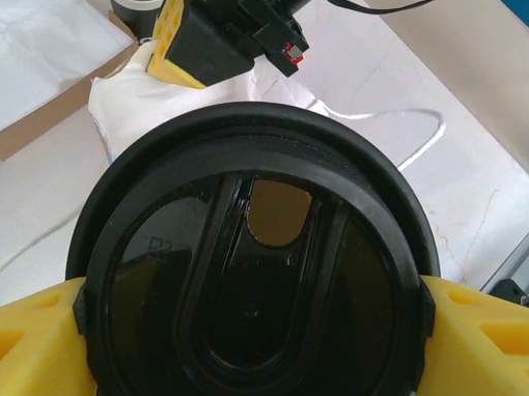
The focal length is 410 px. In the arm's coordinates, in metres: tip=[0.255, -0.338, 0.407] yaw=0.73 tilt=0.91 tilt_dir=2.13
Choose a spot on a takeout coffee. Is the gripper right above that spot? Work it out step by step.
Takeout coffee: pixel (253, 286)
Where the gripper would land: (255, 302)
Gap right in the picture ≈ -0.002 m
Gap up in the picture ≈ 0.003 m
Picture right, in the arm's axes = (cos(yaw), sin(yaw)) = (cos(0.73), sin(0.73)) = (0.745, 0.667)
Picture up, in the arm's axes = (-sin(yaw), cos(yaw)) = (-0.667, 0.745)
Move = gap right · picture right + gap up · picture up = -0.002 · (0.745, 0.667) + 0.003 · (-0.667, 0.745) = (-0.003, 0.001) m
Goal = tip + move = (0.255, -0.338) + (-0.003, 0.001) = (0.252, -0.337) m
Distance to move = √((-0.003)² + 0.001²) = 0.003 m
Lined up (within 0.02 m)? 0.003 < 0.02, so yes
